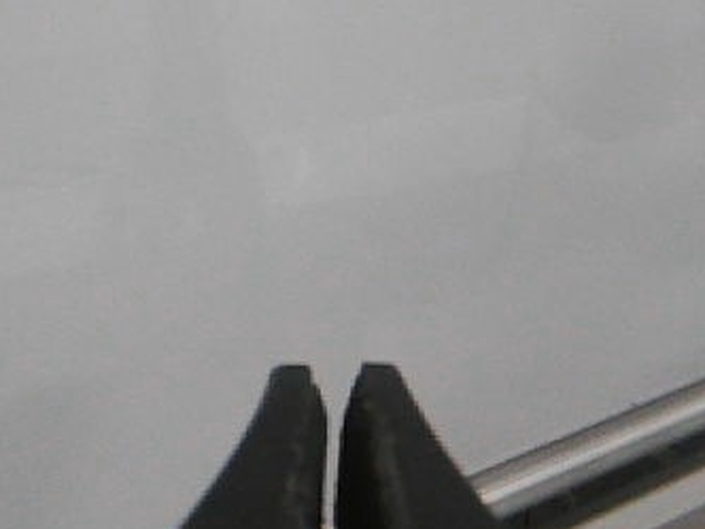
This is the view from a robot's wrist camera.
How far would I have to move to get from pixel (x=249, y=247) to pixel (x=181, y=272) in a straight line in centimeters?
1.6 centimeters.
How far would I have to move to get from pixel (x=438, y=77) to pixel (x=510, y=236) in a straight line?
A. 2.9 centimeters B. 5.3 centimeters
B.
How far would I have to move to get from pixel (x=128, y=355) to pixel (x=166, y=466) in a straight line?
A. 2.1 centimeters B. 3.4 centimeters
B.
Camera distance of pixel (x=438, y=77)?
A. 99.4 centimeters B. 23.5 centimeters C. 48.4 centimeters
B.
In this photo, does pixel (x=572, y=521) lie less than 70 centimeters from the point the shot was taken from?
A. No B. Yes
B.
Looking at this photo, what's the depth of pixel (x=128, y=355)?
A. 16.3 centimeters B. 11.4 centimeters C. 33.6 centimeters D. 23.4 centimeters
D.
